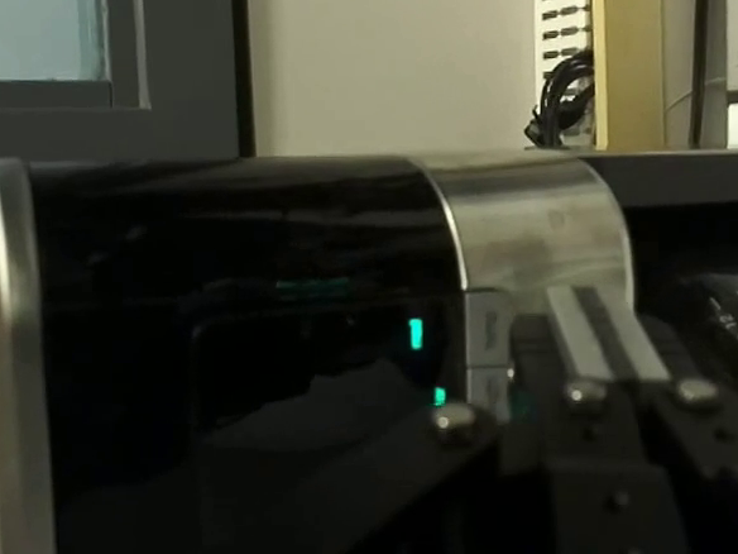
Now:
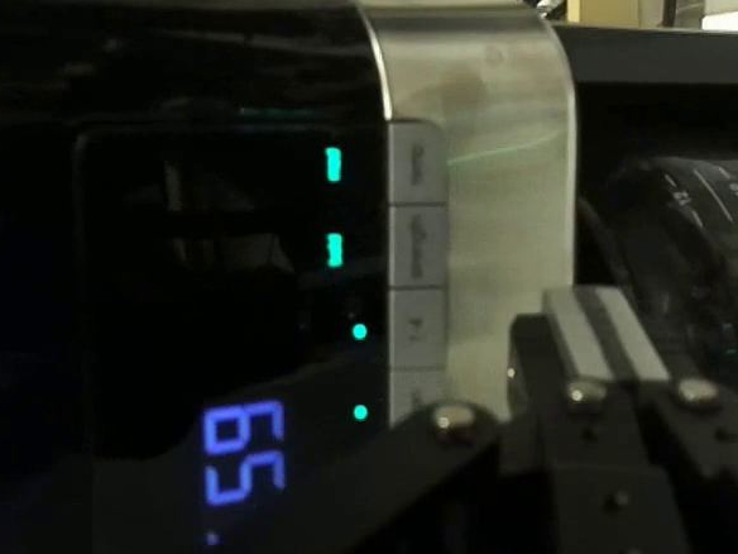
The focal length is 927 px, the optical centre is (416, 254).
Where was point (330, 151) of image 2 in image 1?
[413, 322]
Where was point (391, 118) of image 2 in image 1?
[467, 287]
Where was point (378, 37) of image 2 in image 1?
[448, 202]
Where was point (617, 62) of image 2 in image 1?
[656, 187]
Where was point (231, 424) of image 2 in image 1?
out of view
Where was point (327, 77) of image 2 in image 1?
[403, 247]
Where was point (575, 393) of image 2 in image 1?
on the gripper
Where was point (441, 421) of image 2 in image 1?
on the gripper
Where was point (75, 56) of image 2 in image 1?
[179, 244]
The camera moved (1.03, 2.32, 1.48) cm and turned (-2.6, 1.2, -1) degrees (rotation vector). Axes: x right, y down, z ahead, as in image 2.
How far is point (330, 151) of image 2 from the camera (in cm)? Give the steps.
Match in image 1: (413, 322)
Lens distortion: small
Corrected for the turn = (413, 322) rotated by (2.6, -1.2, 1) degrees = (393, 280)
Shift in y = 280 - 151 = 129 px
Pixels from centre = 280 - 254 = 26 px
Depth = (focal length * move down - pixels from centre * move ahead) / shift = (927 * 2.32 - 26 * 1.48) / 129 = (2150.64 - 38.48) / 129 = 2112.16 / 129 = 16.4 cm
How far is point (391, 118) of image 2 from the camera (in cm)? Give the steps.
Match in image 1: (467, 287)
Lens distortion: small
Corrected for the turn = (467, 287) rotated by (2.6, -1.2, 1) degrees = (447, 246)
Shift in y = 246 - 118 = 128 px
Pixels from centre = 246 - 254 = -8 px
Depth = (focal length * move down - pixels from centre * move ahead) / shift = (927 * 2.32 - (-8) * 1.48) / 128 = (2150.64 - (-11.84)) / 128 = 2162.48 / 128 = 16.9 cm
